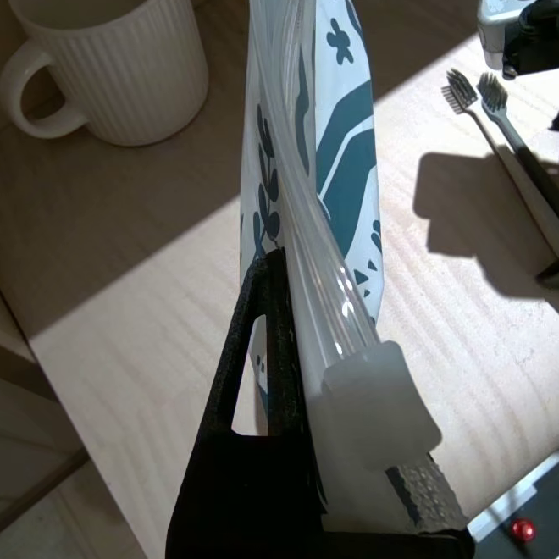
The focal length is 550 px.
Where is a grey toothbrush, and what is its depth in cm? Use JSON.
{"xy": [495, 96], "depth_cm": 32.6}
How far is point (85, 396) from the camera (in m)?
0.300
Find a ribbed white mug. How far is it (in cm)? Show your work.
Position in the image: (137, 69)
Edges: (8, 60), (205, 60)
Apparent size = 205 - 8 = 197 px
Real size ≈ 11.2 cm
Distance from the camera = focal length · real size / apparent size = 550 · 11.2 / 197 = 31.3 cm
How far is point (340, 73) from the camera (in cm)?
15.6
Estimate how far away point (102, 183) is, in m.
0.350
